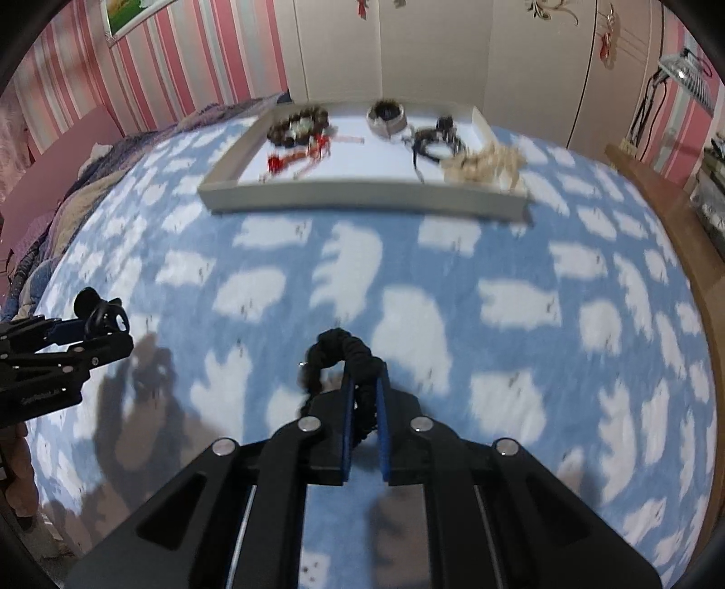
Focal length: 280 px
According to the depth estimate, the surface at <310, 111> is 337 mm from the camera.
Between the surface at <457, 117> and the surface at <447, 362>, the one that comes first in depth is the surface at <447, 362>.
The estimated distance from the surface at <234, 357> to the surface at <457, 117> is 434 mm.
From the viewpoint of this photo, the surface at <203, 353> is 181 mm away.
